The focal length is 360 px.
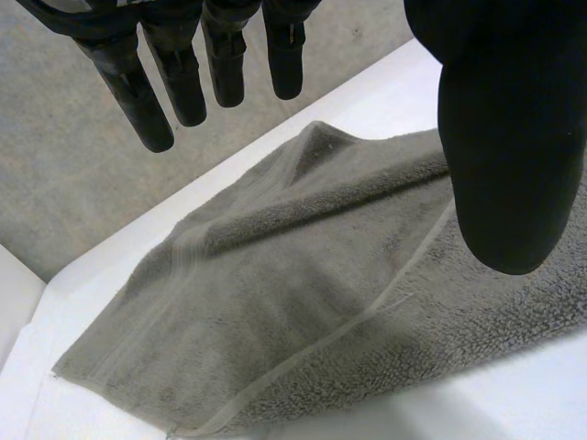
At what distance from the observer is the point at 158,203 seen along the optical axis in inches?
27.55

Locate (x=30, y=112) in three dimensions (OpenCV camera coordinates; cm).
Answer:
(-42.6, -17.9, 57.6)

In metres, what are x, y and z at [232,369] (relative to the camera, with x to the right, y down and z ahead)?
(-0.041, 0.098, 0.240)

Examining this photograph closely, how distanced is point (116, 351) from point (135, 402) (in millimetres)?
75

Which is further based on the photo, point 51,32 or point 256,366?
point 51,32

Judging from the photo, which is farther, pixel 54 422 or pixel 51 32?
pixel 51 32

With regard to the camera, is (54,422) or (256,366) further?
(54,422)

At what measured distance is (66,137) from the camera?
1.987 ft

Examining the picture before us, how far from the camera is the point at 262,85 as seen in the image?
0.709 metres

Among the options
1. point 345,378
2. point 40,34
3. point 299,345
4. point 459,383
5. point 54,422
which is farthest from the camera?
point 40,34

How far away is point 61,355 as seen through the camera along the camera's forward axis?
38.0cm

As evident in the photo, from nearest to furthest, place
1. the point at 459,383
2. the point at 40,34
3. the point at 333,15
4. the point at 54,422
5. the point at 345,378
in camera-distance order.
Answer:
1. the point at 459,383
2. the point at 345,378
3. the point at 54,422
4. the point at 40,34
5. the point at 333,15

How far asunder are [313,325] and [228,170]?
0.459 metres

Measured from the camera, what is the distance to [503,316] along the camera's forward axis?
0.187 meters

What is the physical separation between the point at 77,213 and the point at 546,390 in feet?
2.333

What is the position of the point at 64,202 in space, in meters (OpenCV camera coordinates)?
(-0.409, -0.037, 0.636)

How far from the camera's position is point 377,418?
7.07 inches

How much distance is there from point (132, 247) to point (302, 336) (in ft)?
1.363

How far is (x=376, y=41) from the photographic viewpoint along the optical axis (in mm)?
773

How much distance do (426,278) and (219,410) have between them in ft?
0.502

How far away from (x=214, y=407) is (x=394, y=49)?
80.9cm

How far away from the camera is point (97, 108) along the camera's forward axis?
2.004 feet

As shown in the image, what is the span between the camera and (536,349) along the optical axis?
0.170 metres
